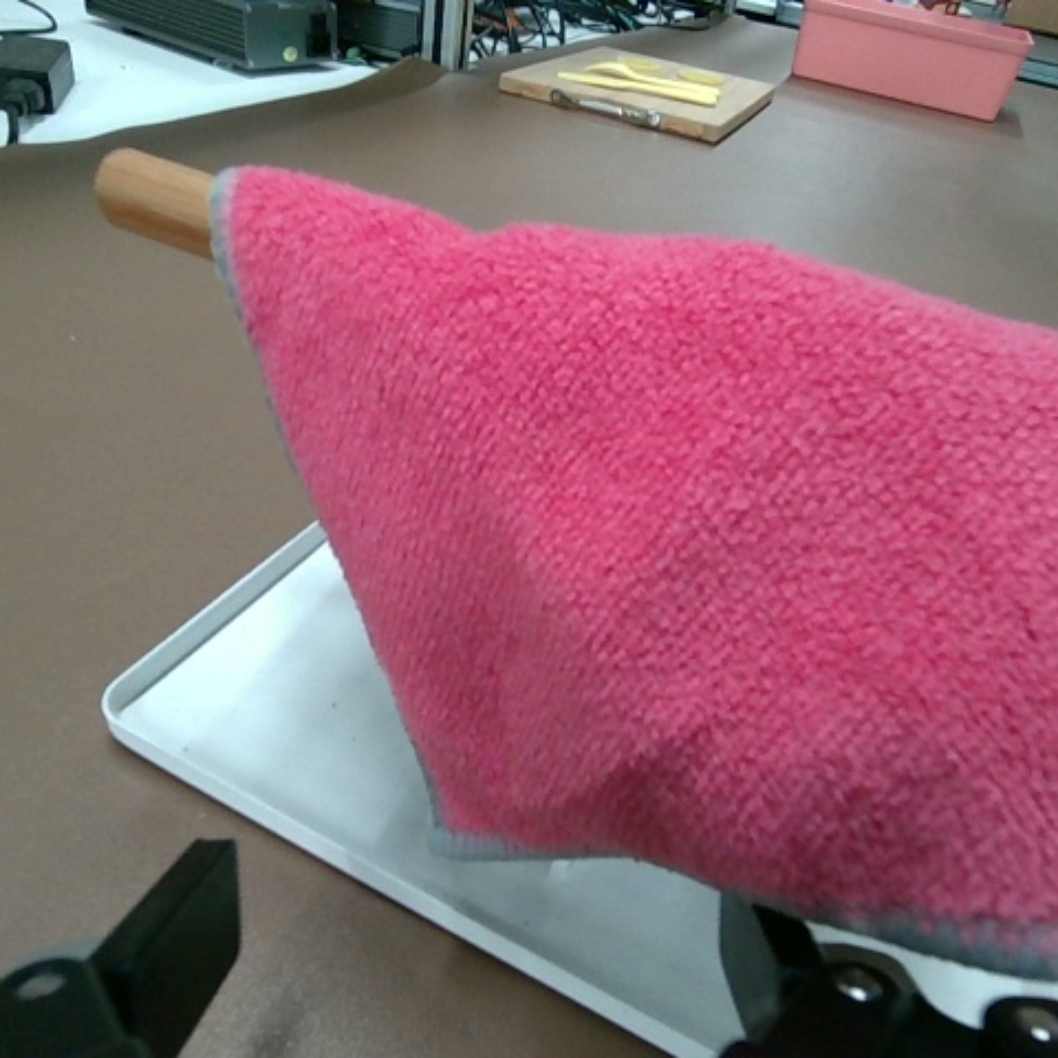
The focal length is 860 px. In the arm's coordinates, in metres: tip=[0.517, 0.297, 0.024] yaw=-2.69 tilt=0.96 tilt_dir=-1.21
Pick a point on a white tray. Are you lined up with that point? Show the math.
White tray: at (261, 704)
Going straight down, the gripper lands at: (482, 861)
Gap right in the picture ≈ -0.059 m
Gap up in the picture ≈ 0.061 m
Picture right, in the arm's axes = (cos(yaw), sin(yaw)) = (cos(-2.69), sin(-2.69)) = (-0.900, -0.436)
Picture up, in the arm's axes = (-sin(yaw), cos(yaw)) = (0.436, -0.900)
Move = gap right × picture right + gap up × picture up = -0.059 × (-0.900, -0.436) + 0.061 × (0.436, -0.900) = (0.080, -0.029) m
Goal = tip + move = (0.517, 0.297) + (0.080, -0.029) = (0.597, 0.268) m
Distance to move = √(0.080² + (-0.029)²) = 0.085 m
Lined up (within 0.02 m)? 0.085 ≥ 0.02, so no
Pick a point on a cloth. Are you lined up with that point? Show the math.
Cloth: at (741, 549)
Going straight down, the gripper lands at: (482, 861)
Gap right in the picture ≈ 0.027 m
Gap up in the picture ≈ -0.004 m
Picture right, in the arm's axes = (cos(yaw), sin(yaw)) = (cos(-2.69), sin(-2.69)) = (-0.900, -0.436)
Picture up, in the arm's axes = (-sin(yaw), cos(yaw)) = (0.436, -0.900)
Move = gap right × picture right + gap up × picture up = 0.027 × (-0.900, -0.436) + (-0.004) × (0.436, -0.900) = (-0.026, -0.008) m
Goal = tip + move = (0.517, 0.297) + (-0.026, -0.008) = (0.491, 0.289) m
Distance to move = √((-0.026)² + (-0.008)²) = 0.027 m
Lined up (within 0.02 m)? 0.027 ≥ 0.02, so no
